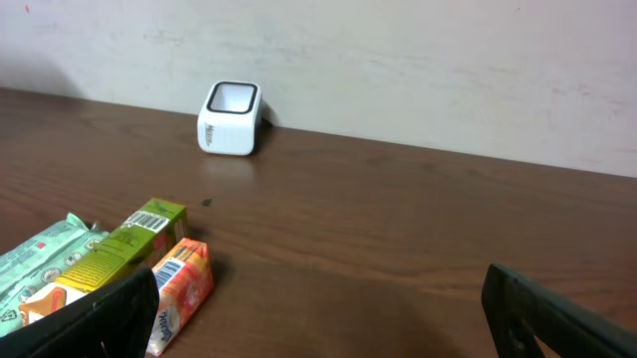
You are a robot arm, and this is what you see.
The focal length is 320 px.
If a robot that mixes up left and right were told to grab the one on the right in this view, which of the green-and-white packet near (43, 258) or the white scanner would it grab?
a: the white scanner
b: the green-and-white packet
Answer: b
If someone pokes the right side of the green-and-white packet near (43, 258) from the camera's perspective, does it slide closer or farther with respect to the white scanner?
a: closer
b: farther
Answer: b
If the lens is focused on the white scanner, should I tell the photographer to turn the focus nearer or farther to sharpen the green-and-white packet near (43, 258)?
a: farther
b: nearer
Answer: b
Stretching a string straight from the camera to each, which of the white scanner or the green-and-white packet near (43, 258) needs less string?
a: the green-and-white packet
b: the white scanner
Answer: a
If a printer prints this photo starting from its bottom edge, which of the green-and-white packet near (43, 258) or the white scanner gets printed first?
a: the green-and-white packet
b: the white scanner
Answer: a
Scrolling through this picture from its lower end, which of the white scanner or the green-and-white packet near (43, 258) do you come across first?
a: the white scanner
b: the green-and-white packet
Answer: b
